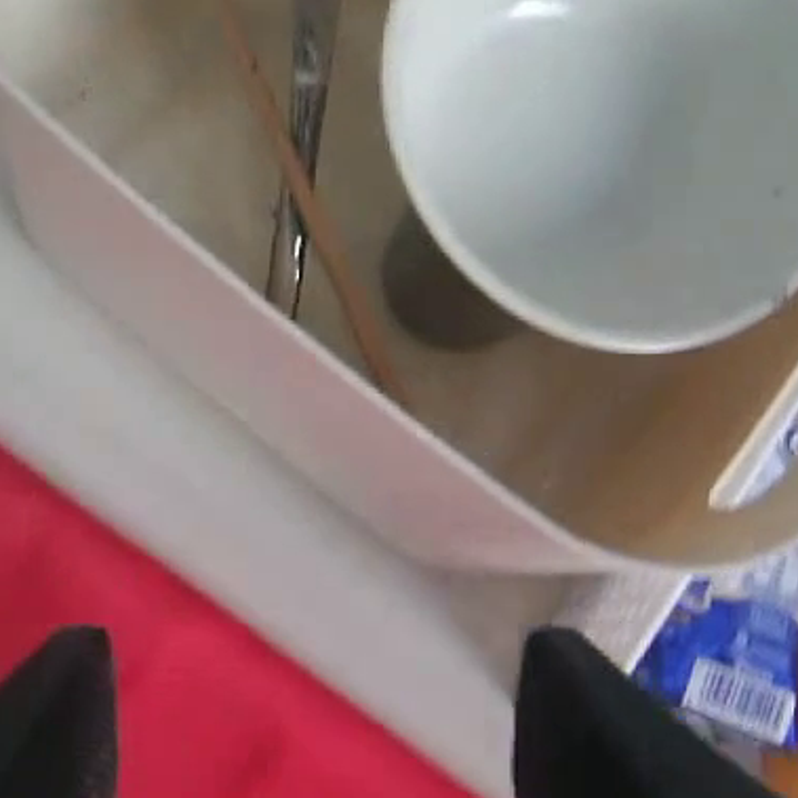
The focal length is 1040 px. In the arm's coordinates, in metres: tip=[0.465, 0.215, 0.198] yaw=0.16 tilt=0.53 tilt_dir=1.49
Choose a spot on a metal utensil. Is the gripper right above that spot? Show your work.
Metal utensil: pixel (312, 13)
Going straight down, the gripper lands at: (207, 619)
Error right in the image ≈ 0.021 m
Error up in the image ≈ 0.175 m
Image right, in the arm's axes = (cos(yaw), sin(yaw)) = (cos(0.16), sin(0.16)) = (0.987, 0.159)
Image up, in the arm's axes = (-sin(yaw), cos(yaw)) = (-0.159, 0.987)
Move = error right * image right + error up * image up = 0.021 * (0.987, 0.159) + 0.175 * (-0.159, 0.987) = (-0.007, 0.176) m
Target = tip + move = (0.465, 0.215) + (-0.007, 0.176) = (0.458, 0.391) m
Distance to move = sqrt((-0.007)^2 + 0.176^2) = 0.176 m
Lined up (within 0.02 m)? 0.176 >= 0.02, so no
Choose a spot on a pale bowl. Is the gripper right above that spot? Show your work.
Pale bowl: pixel (622, 140)
Going straight down, the gripper lands at: (207, 619)
Error right in the image ≈ 0.104 m
Error up in the image ≈ 0.134 m
Image right, in the arm's axes = (cos(yaw), sin(yaw)) = (cos(0.16), sin(0.16)) = (0.987, 0.159)
Image up, in the arm's axes = (-sin(yaw), cos(yaw)) = (-0.159, 0.987)
Move = error right * image right + error up * image up = 0.104 * (0.987, 0.159) + 0.134 * (-0.159, 0.987) = (0.081, 0.149) m
Target = tip + move = (0.465, 0.215) + (0.081, 0.149) = (0.546, 0.364) m
Distance to move = sqrt(0.081^2 + 0.149^2) = 0.170 m
Lined up (within 0.02 m)? 0.170 >= 0.02, so no
